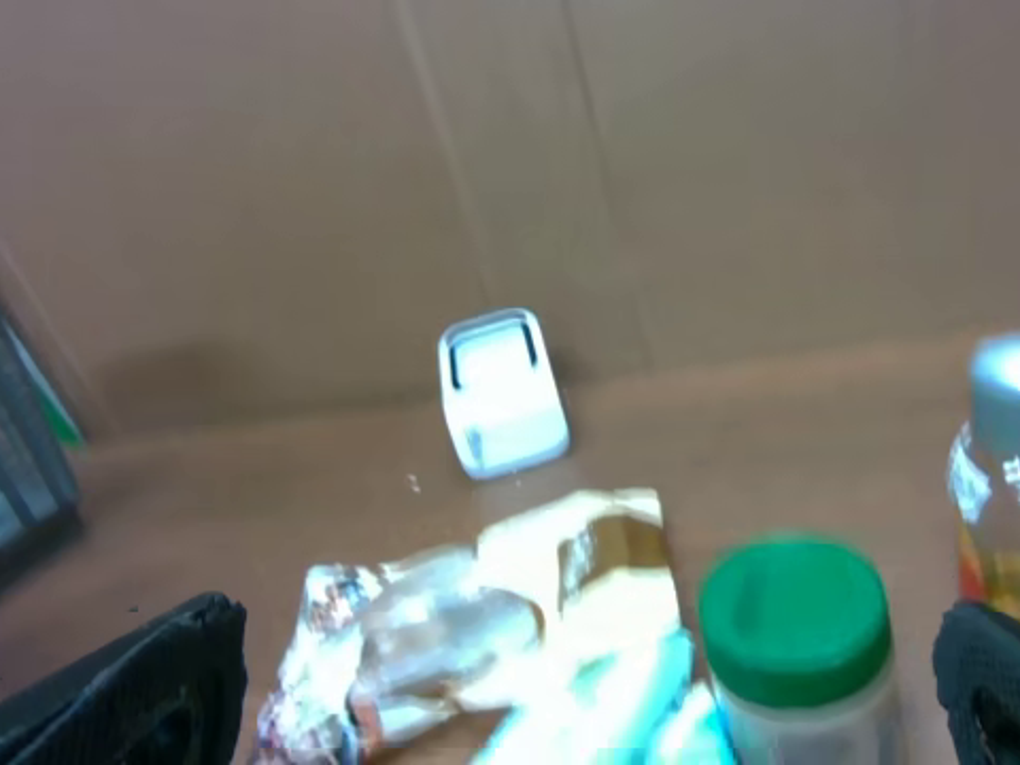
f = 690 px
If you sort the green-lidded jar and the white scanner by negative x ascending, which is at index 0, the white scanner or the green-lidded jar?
the green-lidded jar
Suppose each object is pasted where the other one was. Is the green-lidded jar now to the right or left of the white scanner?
left
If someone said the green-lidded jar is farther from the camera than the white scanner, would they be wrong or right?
wrong
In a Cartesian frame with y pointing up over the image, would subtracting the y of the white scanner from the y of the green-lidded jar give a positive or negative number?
negative
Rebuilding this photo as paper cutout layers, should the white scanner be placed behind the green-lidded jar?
yes
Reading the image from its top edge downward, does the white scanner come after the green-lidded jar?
no
